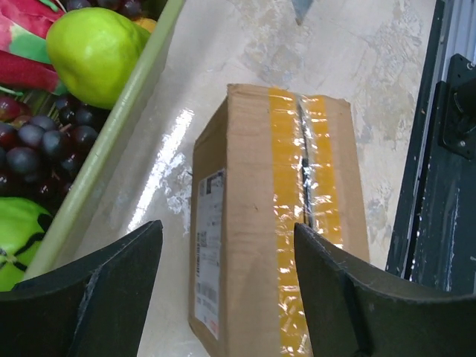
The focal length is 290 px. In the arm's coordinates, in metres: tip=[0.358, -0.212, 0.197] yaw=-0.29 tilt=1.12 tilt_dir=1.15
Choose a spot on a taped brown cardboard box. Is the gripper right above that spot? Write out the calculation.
Taped brown cardboard box: at (275, 152)
Where the gripper would land: (190, 244)
Gap right in the image ≈ 0.045 m
Gap up in the image ≈ 0.062 m
Image right, in the arm's axes = (cos(yaw), sin(yaw)) = (cos(-0.29), sin(-0.29)) = (0.958, -0.286)
Image up, in the arm's axes = (-sin(yaw), cos(yaw)) = (0.286, 0.958)
Move = gap right × image right + gap up × image up = 0.045 × (0.958, -0.286) + 0.062 × (0.286, 0.958) = (0.061, 0.047) m
Target = tip + move = (0.358, -0.212) + (0.061, 0.047) = (0.419, -0.165) m
Distance to move = √(0.061² + 0.047²) = 0.077 m
Lined up (within 0.02 m)? 0.077 ≥ 0.02, so no
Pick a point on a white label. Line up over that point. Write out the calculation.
White label: at (210, 187)
Where the gripper would land: (190, 244)
Gap right in the image ≈ 0.007 m
Gap up in the image ≈ 0.044 m
Image right, in the arm's axes = (cos(yaw), sin(yaw)) = (cos(-0.29), sin(-0.29)) = (0.958, -0.286)
Image up, in the arm's axes = (-sin(yaw), cos(yaw)) = (0.286, 0.958)
Move = gap right × image right + gap up × image up = 0.007 × (0.958, -0.286) + 0.044 × (0.286, 0.958) = (0.019, 0.040) m
Target = tip + move = (0.358, -0.212) + (0.019, 0.040) = (0.377, -0.172) m
Distance to move = √(0.019² + 0.040²) = 0.044 m
Already lined up (within 0.02 m)? 0.044 ≥ 0.02, so no
